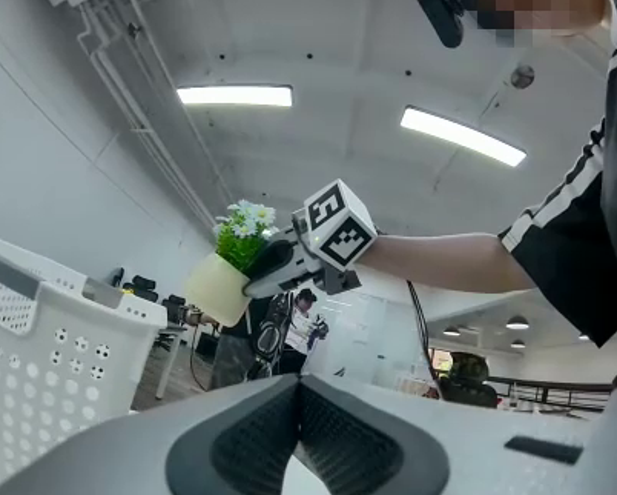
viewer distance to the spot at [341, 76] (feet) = 7.5
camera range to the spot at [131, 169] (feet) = 9.1
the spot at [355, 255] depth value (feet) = 1.0
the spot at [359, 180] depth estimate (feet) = 12.6
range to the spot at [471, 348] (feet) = 17.9
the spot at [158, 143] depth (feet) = 8.4
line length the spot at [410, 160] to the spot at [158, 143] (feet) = 11.3
